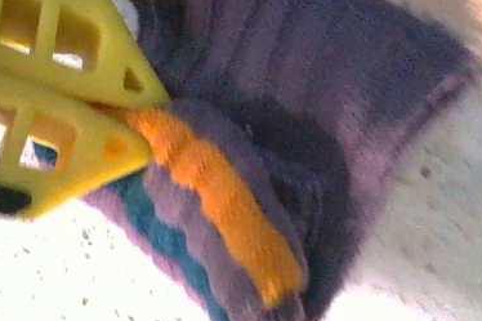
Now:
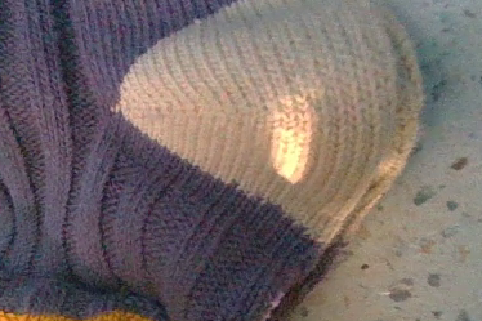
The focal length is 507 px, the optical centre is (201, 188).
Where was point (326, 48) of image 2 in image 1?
out of view
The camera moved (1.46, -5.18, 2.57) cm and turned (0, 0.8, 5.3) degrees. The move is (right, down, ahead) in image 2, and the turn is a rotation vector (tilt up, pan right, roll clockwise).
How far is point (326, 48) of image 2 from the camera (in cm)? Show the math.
Match in image 1: out of view, so can't triangulate
Depth ≈ 7.0 cm
